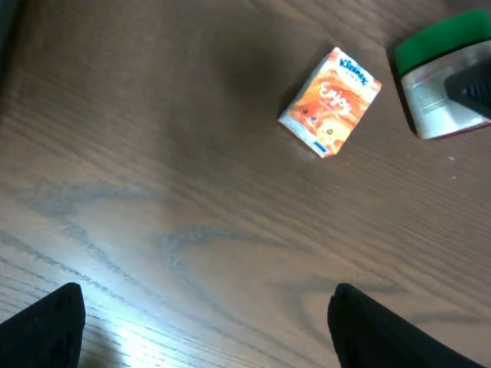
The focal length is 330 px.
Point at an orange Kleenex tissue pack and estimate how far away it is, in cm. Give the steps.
Position in the image: (321, 117)
Edges: (303, 141), (359, 65)
Size in the image = √((359 − 303)² + (141 − 65)²) = 94 px
Actual size ≈ 7.5 cm
Distance from the camera = focal length × actual size / size in the image = 330 × 7.5 / 94 = 26.3 cm
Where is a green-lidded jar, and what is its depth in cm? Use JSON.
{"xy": [453, 44], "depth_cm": 25.1}
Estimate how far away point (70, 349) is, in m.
0.09
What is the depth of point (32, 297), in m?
0.25
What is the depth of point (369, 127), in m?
0.29
